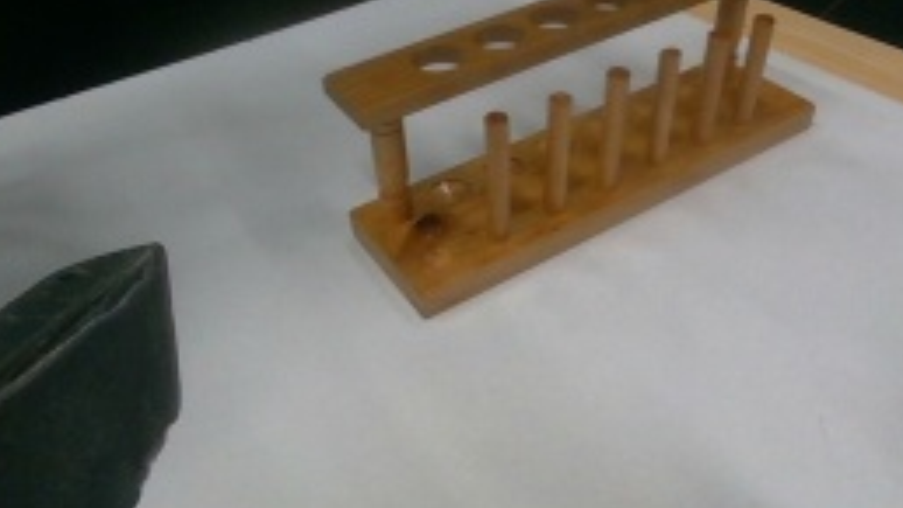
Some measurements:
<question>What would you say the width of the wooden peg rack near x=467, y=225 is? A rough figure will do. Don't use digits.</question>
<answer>four inches</answer>
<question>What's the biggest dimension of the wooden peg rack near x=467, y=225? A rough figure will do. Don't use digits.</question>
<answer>eight inches</answer>
